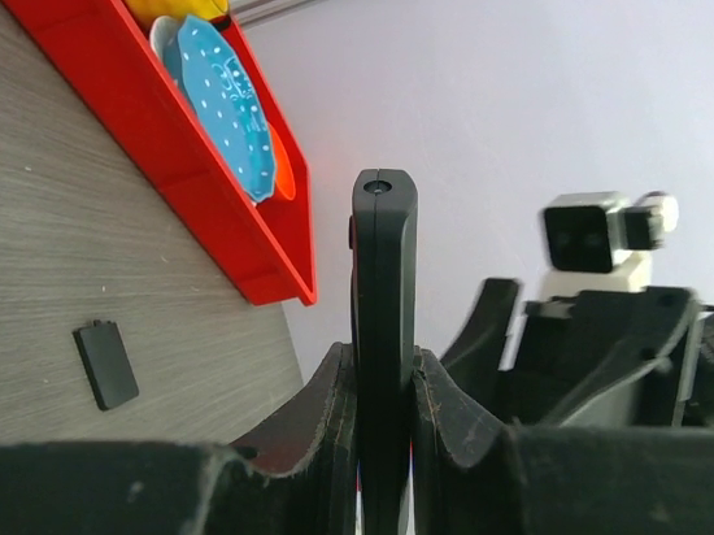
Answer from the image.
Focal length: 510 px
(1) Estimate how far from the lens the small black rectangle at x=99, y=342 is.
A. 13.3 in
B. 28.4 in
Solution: A. 13.3 in
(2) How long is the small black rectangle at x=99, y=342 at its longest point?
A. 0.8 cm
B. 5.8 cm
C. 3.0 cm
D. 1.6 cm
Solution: B. 5.8 cm
